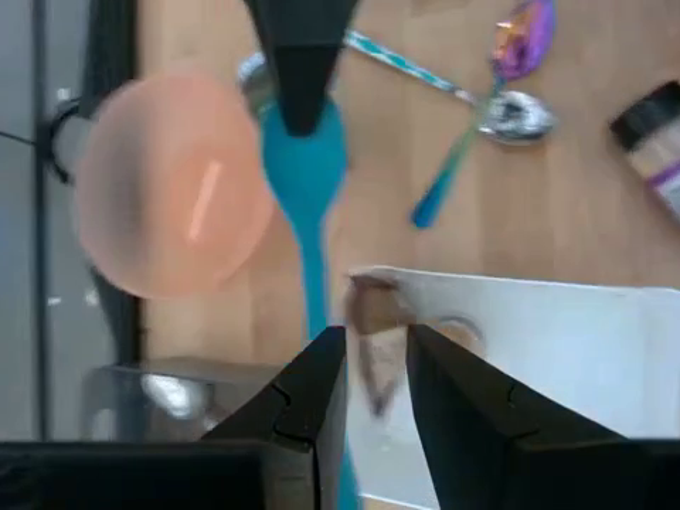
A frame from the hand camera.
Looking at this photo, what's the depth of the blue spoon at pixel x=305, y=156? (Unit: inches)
7.4 inches

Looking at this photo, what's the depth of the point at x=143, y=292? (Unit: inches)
13.6 inches

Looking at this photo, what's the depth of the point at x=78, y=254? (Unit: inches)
61.1 inches

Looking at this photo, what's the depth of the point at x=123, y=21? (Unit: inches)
16.7 inches

